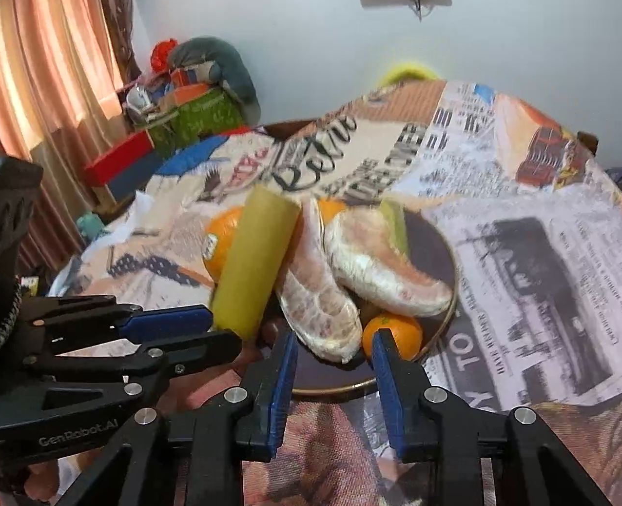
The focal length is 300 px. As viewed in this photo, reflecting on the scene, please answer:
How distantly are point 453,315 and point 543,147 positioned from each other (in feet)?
1.263

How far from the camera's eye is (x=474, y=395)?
0.455 feet

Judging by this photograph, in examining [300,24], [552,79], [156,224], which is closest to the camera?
[156,224]

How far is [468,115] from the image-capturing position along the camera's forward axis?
1.494ft

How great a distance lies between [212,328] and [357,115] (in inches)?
18.96

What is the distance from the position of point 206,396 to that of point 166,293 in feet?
0.391

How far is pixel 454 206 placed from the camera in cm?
26.8

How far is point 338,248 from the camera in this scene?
17.5cm

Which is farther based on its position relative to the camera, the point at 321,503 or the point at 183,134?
the point at 183,134

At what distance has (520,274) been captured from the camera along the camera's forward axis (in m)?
0.192

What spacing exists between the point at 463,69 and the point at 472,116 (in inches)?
36.63

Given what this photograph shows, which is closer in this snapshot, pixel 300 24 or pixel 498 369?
pixel 498 369

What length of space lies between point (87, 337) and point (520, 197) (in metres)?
0.394

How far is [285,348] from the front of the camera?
107 millimetres

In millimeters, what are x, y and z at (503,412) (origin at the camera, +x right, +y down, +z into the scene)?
(106, 88, 125)

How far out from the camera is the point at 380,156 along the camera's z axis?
440 millimetres

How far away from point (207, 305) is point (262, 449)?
0.187 metres

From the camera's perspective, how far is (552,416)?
0.372 ft

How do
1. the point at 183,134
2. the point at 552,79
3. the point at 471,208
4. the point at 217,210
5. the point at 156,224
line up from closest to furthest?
the point at 471,208, the point at 217,210, the point at 156,224, the point at 552,79, the point at 183,134

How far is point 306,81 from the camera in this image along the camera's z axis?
142.3 cm

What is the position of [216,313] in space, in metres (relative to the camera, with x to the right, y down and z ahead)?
(-0.063, 0.039, 0.190)

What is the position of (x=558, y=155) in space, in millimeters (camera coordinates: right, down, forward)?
(372, -155, 327)

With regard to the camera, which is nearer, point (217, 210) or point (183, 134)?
point (217, 210)
